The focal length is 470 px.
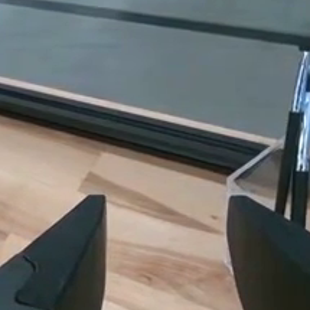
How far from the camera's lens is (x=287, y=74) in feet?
5.534

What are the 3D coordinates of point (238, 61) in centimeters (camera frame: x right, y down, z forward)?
(31.0, -35.1, 176.0)

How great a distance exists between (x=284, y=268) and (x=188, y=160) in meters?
0.264

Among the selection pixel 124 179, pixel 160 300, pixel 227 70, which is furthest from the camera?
pixel 227 70

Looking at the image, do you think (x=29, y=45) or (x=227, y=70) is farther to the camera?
(x=29, y=45)

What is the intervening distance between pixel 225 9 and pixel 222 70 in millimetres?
413

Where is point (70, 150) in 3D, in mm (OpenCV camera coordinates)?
(-66, -4, 358)

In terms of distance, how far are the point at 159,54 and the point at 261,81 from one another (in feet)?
1.354

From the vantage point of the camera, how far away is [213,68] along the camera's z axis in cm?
174.4

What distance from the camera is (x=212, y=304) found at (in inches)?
10.71

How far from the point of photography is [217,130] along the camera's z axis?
13.55 inches

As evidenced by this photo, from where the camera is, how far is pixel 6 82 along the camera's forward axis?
39.7cm

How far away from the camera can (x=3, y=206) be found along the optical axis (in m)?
0.327

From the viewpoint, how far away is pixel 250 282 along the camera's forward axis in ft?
0.305

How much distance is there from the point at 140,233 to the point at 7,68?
1.689m

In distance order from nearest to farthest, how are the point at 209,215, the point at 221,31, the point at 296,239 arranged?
the point at 296,239, the point at 209,215, the point at 221,31

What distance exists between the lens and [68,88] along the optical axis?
5.677 ft

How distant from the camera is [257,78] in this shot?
168.7 cm

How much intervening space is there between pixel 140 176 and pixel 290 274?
0.861 feet

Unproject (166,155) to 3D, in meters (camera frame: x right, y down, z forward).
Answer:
(0.008, 0.000, 0.348)

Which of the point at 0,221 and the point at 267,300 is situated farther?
the point at 0,221

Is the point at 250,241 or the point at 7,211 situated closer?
the point at 250,241

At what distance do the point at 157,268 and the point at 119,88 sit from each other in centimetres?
146.1
